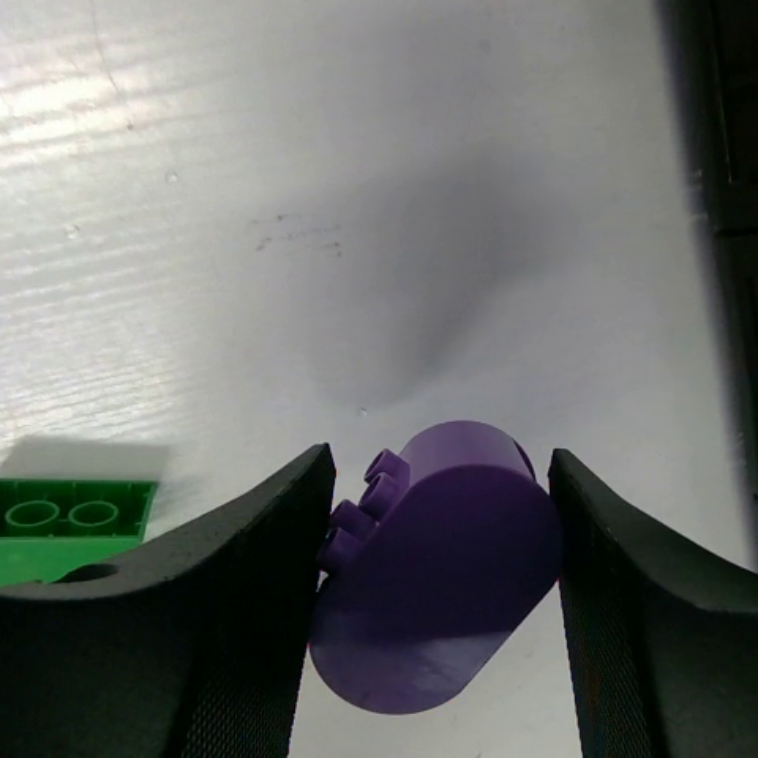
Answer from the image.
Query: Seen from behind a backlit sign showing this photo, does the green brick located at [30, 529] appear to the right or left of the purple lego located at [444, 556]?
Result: right
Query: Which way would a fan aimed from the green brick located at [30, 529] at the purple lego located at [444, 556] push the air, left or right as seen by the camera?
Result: right
